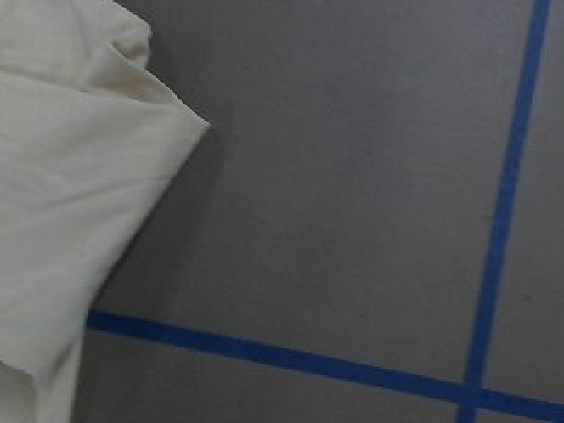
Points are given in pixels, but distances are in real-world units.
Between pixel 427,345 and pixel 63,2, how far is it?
approx. 0.276 metres
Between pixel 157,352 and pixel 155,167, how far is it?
approx. 0.097 metres
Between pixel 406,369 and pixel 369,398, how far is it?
approx. 0.024 metres
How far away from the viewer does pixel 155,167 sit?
approx. 0.434 metres
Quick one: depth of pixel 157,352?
approx. 0.420 metres
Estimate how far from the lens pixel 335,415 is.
approx. 0.412 metres
